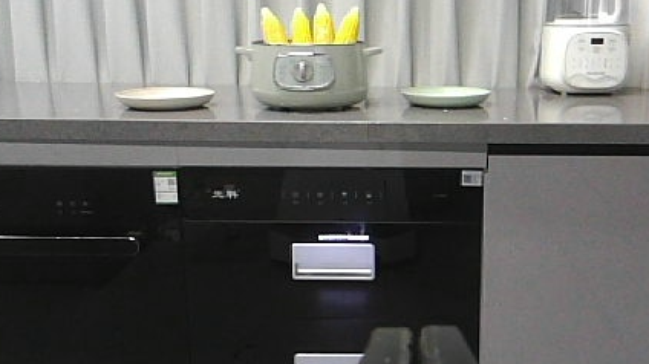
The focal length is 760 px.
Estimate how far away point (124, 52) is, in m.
2.03
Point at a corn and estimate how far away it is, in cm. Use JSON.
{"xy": [322, 26], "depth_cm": 166.4}
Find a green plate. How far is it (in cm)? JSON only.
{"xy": [446, 95], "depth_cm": 163.4}
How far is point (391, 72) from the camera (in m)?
2.04
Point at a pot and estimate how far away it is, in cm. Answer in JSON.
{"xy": [306, 77], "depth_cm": 149.2}
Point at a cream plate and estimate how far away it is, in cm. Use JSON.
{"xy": [164, 97], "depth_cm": 155.7}
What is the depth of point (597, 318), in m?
1.53
